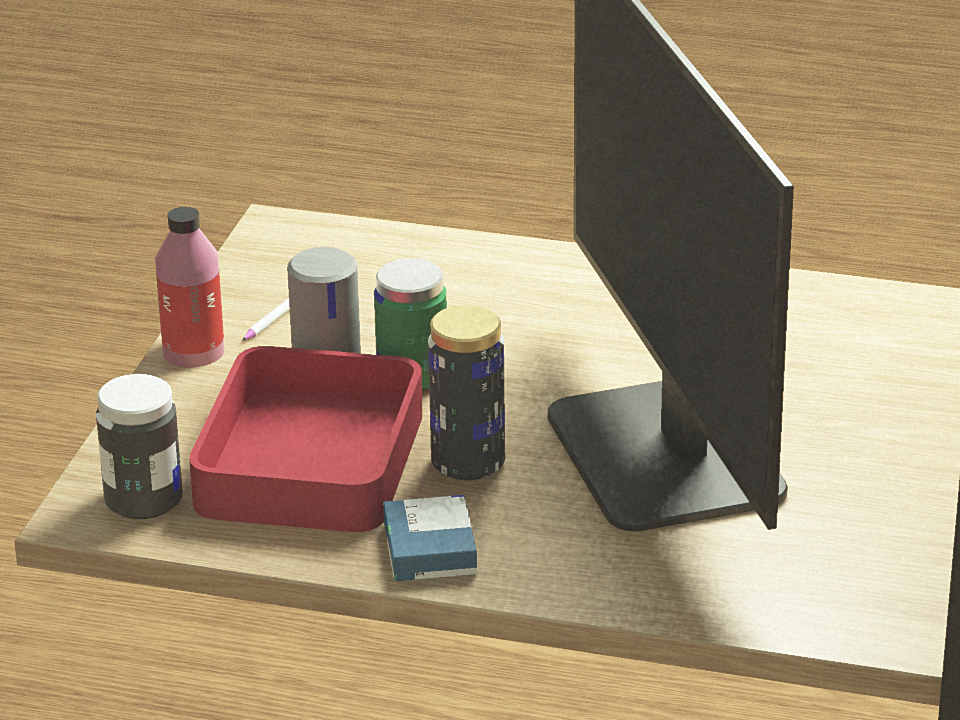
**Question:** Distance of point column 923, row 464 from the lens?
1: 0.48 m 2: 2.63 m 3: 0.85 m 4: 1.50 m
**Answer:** 2

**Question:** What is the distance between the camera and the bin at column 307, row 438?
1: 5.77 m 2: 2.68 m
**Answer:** 2

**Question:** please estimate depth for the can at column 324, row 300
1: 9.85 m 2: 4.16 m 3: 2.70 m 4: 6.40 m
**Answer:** 3

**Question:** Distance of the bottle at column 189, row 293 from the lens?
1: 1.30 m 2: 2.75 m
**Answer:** 2

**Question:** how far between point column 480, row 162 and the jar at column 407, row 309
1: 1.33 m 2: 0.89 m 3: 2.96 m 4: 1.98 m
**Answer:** 4

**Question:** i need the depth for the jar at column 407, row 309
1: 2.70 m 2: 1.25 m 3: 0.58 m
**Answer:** 1

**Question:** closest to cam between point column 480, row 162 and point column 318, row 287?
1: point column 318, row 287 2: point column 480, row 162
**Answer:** 1

